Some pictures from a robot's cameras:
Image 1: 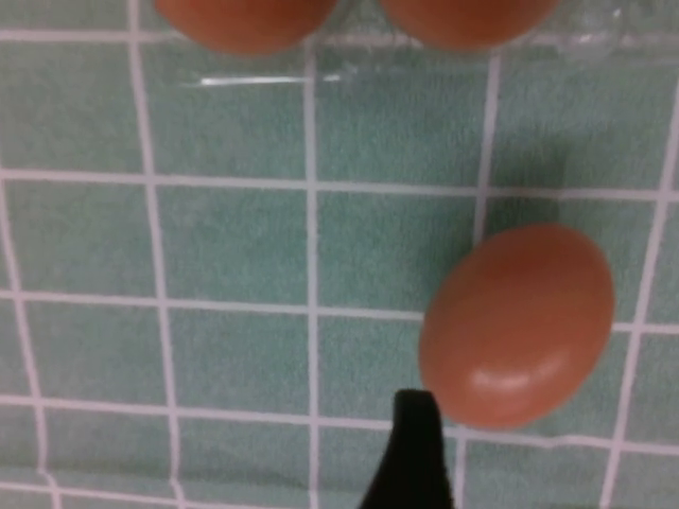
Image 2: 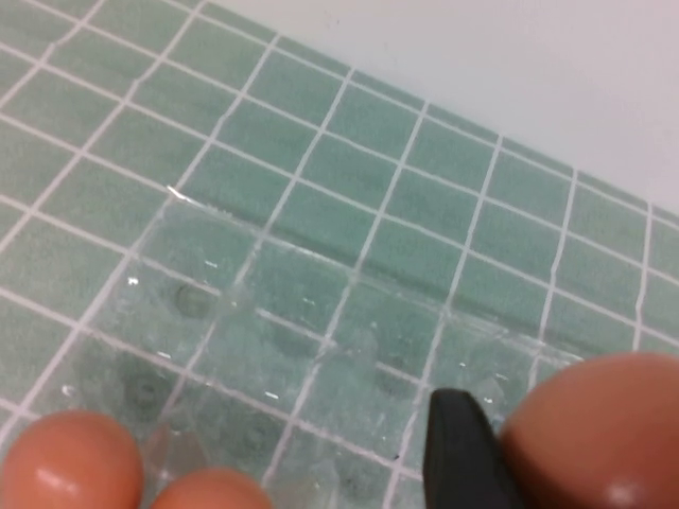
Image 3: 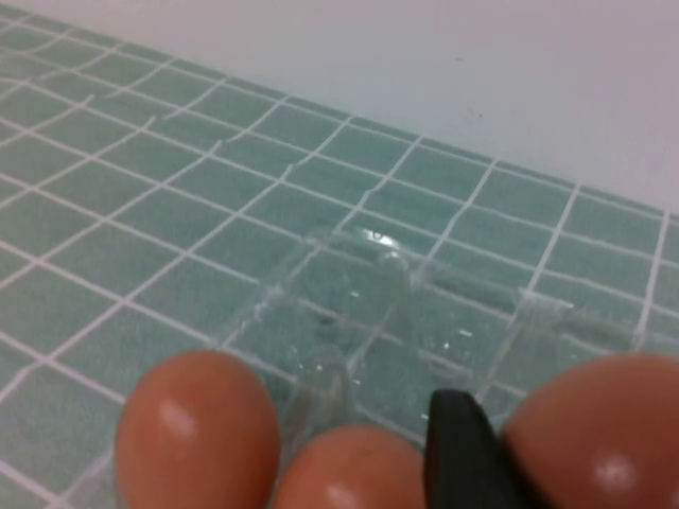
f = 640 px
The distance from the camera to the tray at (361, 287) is 30.0 cm.
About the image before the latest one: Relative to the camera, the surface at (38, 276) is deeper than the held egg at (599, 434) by 20.1 cm.
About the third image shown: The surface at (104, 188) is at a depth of 35.4 cm.
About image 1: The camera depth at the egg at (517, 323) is 16.9 cm.
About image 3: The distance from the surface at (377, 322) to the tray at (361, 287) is 2.4 cm.
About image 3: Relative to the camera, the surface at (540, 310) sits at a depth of 30.0 cm.
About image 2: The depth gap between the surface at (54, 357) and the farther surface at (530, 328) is 6.5 cm.
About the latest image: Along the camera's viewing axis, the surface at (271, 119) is 43.2 cm out.
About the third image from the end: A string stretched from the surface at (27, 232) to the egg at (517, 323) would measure 17.0 cm.
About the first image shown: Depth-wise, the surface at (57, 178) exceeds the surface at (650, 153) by 3.0 cm.
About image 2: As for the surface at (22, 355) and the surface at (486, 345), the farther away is the surface at (486, 345).
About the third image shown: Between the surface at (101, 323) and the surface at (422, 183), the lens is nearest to the surface at (101, 323).
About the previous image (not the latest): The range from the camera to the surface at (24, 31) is 36.4 cm.
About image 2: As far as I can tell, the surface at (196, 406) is 27.4 cm from the camera.
